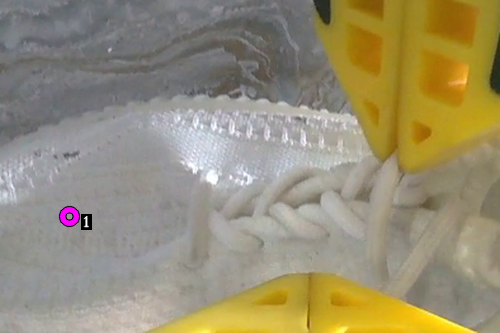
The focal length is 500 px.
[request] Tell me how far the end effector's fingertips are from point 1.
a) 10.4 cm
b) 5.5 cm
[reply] a)
